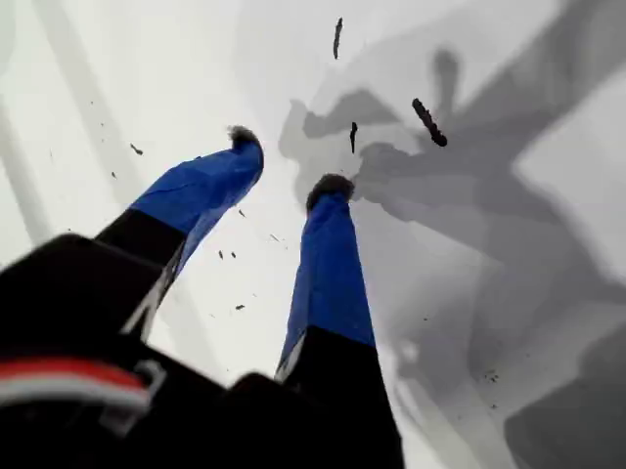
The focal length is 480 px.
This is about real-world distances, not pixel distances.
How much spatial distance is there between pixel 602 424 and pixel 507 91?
10.2 cm

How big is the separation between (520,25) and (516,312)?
84 millimetres

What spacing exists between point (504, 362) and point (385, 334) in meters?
0.046

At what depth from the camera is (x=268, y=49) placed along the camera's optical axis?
0.186 meters

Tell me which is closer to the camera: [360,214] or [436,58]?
[436,58]

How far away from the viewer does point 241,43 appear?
0.638ft

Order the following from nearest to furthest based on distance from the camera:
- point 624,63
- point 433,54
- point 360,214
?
point 624,63
point 433,54
point 360,214

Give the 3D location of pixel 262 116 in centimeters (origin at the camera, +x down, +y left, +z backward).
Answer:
(-4.9, 2.0, -19.8)

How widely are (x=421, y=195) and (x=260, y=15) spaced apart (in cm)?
9.3

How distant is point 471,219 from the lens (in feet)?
0.499

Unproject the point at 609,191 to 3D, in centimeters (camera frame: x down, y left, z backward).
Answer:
(-1.1, -7.7, -12.4)

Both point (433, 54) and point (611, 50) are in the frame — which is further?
point (433, 54)

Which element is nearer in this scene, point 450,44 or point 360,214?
point 450,44

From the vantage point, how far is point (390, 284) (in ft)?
0.596

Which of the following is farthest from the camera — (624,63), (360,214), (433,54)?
(360,214)

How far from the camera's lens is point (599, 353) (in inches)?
5.47

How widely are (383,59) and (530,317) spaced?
9.3 cm

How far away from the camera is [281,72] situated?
0.184 m

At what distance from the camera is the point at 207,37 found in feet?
0.678

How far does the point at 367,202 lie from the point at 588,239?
0.072 metres

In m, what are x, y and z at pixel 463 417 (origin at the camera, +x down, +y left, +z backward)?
(0.067, -0.056, -0.178)

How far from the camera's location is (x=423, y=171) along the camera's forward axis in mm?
158

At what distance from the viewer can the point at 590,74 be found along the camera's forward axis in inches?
4.71
